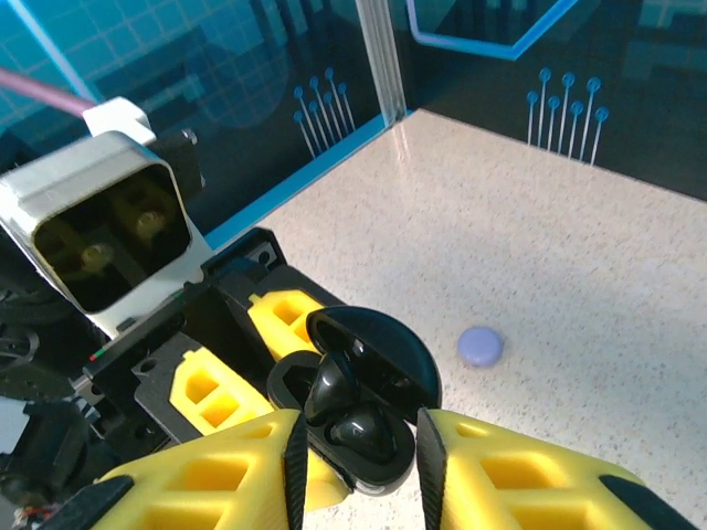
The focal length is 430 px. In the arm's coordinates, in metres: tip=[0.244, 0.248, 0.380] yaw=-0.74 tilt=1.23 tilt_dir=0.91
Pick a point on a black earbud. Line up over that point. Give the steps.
Black earbud: at (329, 389)
Where the gripper would land: (383, 468)
Gap right in the picture ~ -0.011 m
Gap up in the picture ~ 0.016 m
Picture right, in the arm's axes = (cos(yaw), sin(yaw)) = (cos(-0.74), sin(-0.74)) = (0.738, -0.674)
Picture up, in the arm's axes = (-sin(yaw), cos(yaw)) = (0.674, 0.738)
Move = gap right * picture right + gap up * picture up = -0.011 * (0.738, -0.674) + 0.016 * (0.674, 0.738) = (0.003, 0.019) m
Goal = tip + move = (0.244, 0.248) + (0.003, 0.019) = (0.247, 0.267) m
Length of the move = sqrt(0.003**2 + 0.019**2) = 0.019 m
Lined up already (within 0.02 m)? 0.019 < 0.02, so yes
